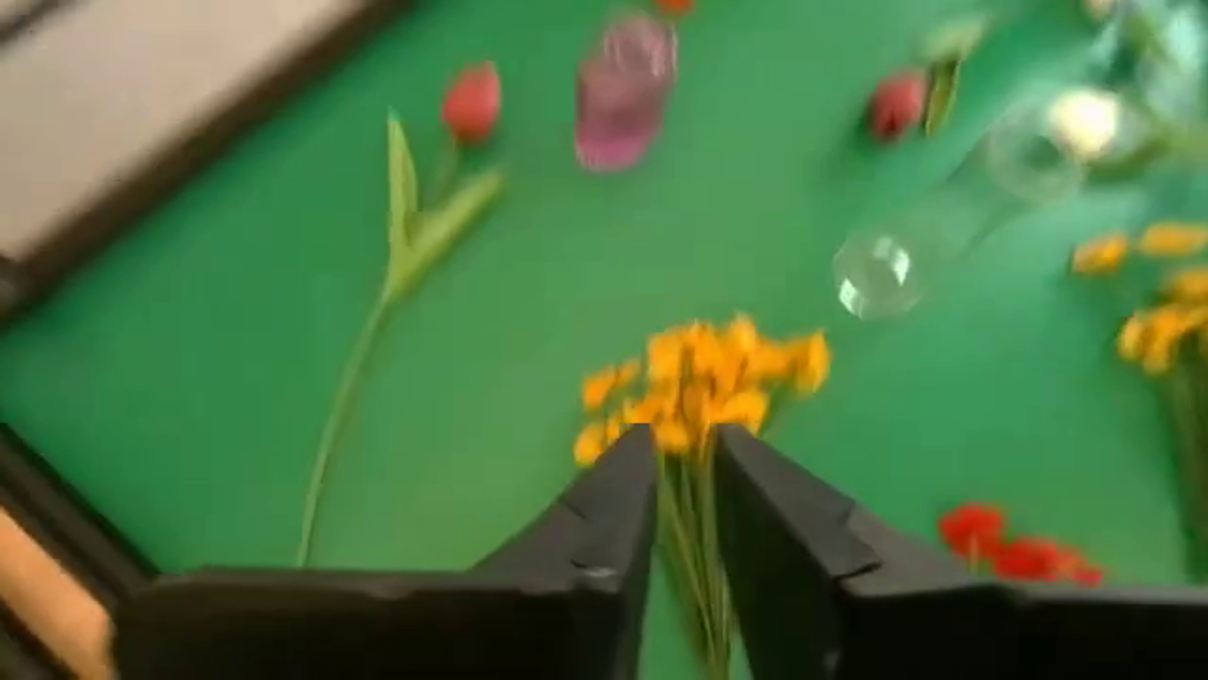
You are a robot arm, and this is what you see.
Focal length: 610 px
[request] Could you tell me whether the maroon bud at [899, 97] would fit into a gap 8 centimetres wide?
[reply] Yes.
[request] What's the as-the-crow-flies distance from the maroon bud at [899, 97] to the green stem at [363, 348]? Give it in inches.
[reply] 15.4
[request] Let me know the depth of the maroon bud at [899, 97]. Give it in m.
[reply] 0.419
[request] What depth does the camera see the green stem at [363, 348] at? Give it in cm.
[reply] 36.4
